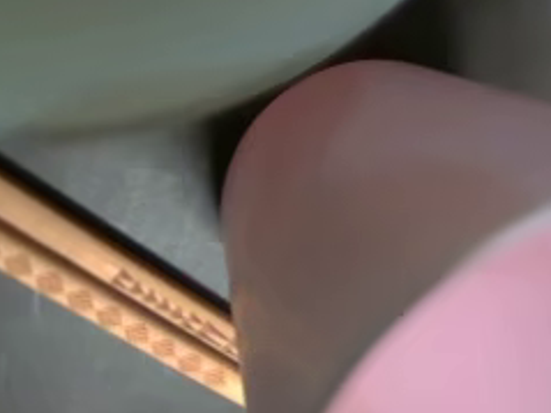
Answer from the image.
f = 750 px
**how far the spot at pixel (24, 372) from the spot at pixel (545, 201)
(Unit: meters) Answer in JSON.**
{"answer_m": 0.125}

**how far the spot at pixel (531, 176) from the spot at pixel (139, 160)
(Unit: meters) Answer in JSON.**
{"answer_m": 0.090}

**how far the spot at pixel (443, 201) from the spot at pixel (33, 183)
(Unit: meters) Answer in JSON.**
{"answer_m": 0.092}

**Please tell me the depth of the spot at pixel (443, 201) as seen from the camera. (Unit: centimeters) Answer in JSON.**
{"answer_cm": 7.6}

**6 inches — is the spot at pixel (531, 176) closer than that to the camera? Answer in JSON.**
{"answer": true}

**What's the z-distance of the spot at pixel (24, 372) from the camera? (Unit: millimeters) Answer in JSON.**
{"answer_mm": 158}

